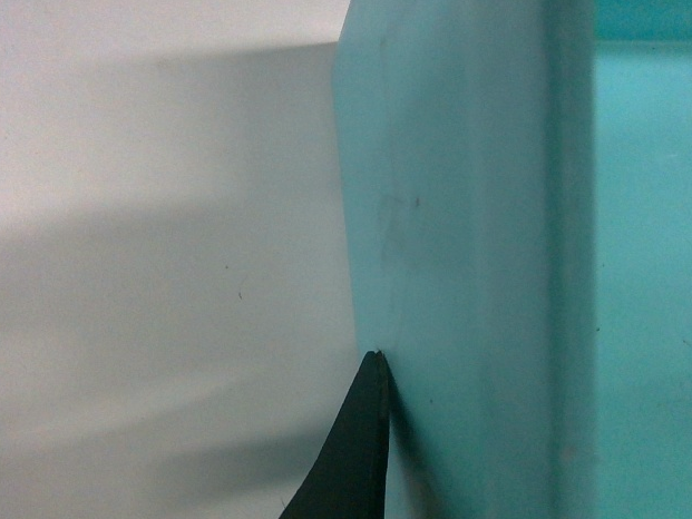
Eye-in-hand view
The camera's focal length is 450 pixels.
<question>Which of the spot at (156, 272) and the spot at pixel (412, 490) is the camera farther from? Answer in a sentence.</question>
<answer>Comparing the spot at pixel (412, 490) and the spot at (156, 272), the more distant object is the spot at (156, 272).</answer>
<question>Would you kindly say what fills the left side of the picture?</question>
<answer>A plain, pale greyish-white surface</answer>
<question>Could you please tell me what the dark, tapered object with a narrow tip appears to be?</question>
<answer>It appears to be the tip of a gripper finger.</answer>
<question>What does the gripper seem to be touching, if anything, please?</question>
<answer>Possibly a smooth teal surface</answer>
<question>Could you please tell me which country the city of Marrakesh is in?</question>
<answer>Morocco</answer>
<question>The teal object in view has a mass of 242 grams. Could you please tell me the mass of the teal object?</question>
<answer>The teal object has a mass of 242 grams.</answer>
